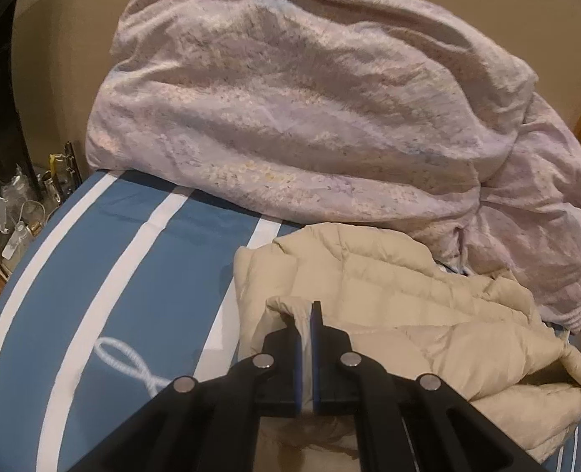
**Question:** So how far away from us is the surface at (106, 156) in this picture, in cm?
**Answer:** Its depth is about 29.5cm.

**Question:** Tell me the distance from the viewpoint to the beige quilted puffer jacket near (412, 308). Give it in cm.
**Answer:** 23.9cm from the camera.

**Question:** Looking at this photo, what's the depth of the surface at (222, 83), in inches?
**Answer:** The surface at (222, 83) sits about 10.2in away.

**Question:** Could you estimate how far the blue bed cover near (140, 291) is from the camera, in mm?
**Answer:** The camera is 229mm from the blue bed cover near (140, 291).

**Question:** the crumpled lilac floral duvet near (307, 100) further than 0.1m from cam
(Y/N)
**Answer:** Y.

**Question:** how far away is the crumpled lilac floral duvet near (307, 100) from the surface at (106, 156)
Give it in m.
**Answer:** Somewhere around 0.295m.

